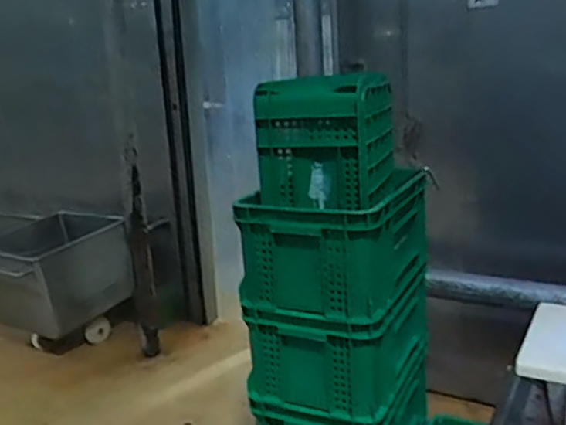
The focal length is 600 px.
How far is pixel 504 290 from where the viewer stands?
2419 millimetres

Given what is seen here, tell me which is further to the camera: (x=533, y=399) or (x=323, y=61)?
(x=323, y=61)

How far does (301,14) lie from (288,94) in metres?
1.44

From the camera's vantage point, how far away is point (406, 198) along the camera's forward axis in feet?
5.04

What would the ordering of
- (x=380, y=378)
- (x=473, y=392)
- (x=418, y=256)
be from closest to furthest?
1. (x=380, y=378)
2. (x=418, y=256)
3. (x=473, y=392)

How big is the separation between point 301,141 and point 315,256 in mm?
288

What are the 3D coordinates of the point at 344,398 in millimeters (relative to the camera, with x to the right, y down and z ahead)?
(147, 443, 1427)

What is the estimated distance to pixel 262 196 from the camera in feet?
5.03

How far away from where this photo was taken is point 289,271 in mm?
1439

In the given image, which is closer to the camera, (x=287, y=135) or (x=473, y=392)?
(x=287, y=135)

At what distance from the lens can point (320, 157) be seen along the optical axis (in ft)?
4.71

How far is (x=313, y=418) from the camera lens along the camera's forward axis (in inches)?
58.19

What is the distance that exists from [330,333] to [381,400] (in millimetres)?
216

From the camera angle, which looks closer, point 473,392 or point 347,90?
point 347,90

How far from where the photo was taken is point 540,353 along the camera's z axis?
1130 mm

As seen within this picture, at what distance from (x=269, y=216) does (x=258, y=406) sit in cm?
50.5

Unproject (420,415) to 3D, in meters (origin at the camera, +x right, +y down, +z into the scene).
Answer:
(0.415, 0.612, 1.808)

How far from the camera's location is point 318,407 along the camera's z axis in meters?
1.48

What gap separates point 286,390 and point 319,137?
2.091 ft

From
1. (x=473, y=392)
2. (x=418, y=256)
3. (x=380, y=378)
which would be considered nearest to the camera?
(x=380, y=378)

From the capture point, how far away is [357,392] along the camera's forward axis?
1410 millimetres

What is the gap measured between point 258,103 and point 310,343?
1.969 feet

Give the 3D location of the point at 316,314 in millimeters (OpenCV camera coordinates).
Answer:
(81, 245, 1431)
